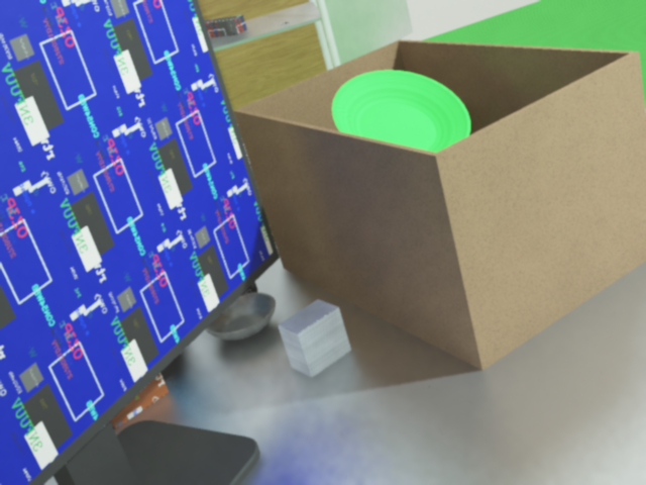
The bowl @ (243, 316) is how far from the camera?
[a] 100.2 cm
[b] 35.7 cm
[c] 59.8 cm
[d] 21.3 cm
a
What is the depth value of the plate @ (401, 110)?
[a] 462.0 cm
[b] 211.0 cm
[c] 44.0 cm
[d] 96.4 cm
d
I want to know how far the block @ (315, 337) is from the camera.
[a] 151.3 cm
[b] 84.8 cm
b
